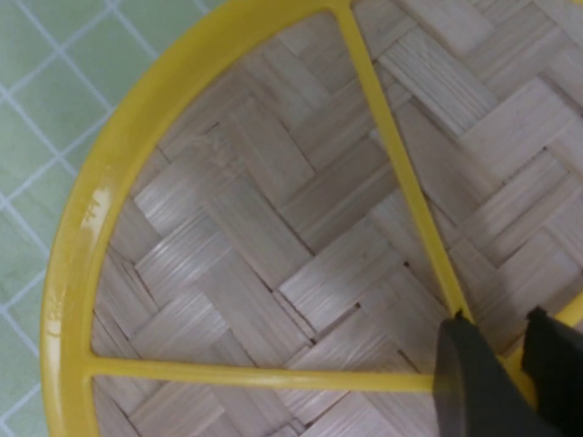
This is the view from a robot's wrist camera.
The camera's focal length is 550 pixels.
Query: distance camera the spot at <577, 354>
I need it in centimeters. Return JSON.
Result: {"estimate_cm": 9.4}
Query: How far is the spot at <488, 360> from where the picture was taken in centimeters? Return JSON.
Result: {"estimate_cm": 9.4}
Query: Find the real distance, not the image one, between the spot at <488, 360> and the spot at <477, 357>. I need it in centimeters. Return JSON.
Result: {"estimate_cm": 0.2}
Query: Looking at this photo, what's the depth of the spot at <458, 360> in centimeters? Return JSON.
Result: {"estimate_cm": 9.4}
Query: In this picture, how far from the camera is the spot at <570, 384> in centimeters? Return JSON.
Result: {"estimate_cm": 9.2}
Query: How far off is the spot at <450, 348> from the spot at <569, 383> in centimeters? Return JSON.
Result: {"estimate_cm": 1.9}
